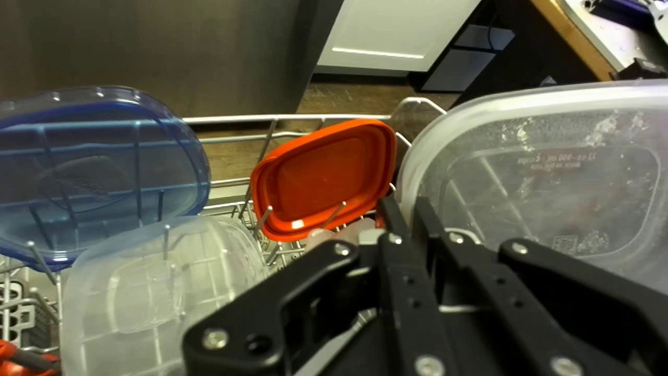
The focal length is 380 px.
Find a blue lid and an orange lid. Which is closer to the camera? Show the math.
Blue lid: at (99, 178), depth ≈ 29.4 cm
Orange lid: at (326, 180), depth ≈ 42.8 cm
Depths: 29.4 < 42.8
Answer: blue lid
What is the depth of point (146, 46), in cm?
79.4
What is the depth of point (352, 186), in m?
0.46
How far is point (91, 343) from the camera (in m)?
0.29
